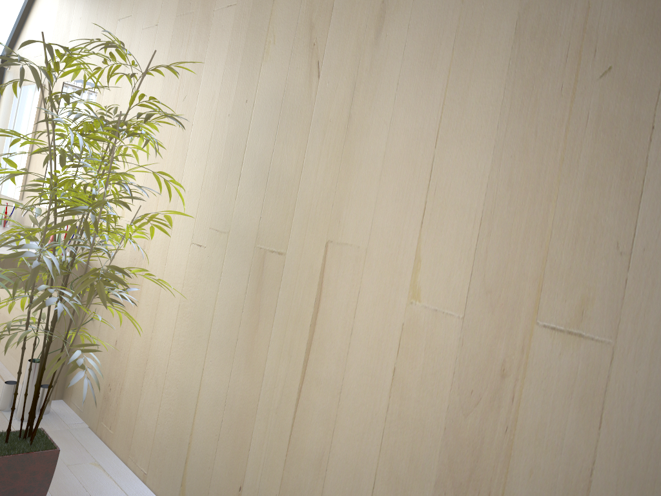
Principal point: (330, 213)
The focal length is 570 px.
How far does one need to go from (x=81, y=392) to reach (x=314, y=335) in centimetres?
179

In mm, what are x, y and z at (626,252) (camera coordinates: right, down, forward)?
(625, 83, 1206)

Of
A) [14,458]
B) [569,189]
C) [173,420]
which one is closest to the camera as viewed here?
[569,189]

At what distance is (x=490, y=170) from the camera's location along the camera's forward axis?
4.80 ft

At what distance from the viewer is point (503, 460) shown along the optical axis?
1331 millimetres

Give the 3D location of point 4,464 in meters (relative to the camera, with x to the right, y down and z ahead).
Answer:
(-1.08, 0.83, 1.90)

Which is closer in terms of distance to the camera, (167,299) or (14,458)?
(14,458)

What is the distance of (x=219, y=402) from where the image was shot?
84.0 inches

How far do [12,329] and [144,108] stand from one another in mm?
1415

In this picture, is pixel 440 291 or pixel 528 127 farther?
pixel 440 291

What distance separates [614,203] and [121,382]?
2.32m

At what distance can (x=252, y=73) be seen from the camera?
2.30 metres

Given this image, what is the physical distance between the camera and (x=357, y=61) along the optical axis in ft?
6.15

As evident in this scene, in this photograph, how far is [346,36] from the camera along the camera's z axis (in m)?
1.93

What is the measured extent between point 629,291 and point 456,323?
1.41 feet

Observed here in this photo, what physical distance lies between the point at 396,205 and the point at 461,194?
22cm

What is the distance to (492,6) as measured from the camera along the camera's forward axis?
1535 mm

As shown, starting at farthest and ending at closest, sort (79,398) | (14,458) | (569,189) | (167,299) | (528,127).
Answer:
(79,398) → (167,299) → (14,458) → (528,127) → (569,189)

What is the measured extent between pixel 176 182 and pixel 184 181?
67cm

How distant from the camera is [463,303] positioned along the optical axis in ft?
4.81

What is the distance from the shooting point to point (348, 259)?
5.82 ft

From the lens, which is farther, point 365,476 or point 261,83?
point 261,83

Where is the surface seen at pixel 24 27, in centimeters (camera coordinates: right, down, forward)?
(-257, -157, 481)
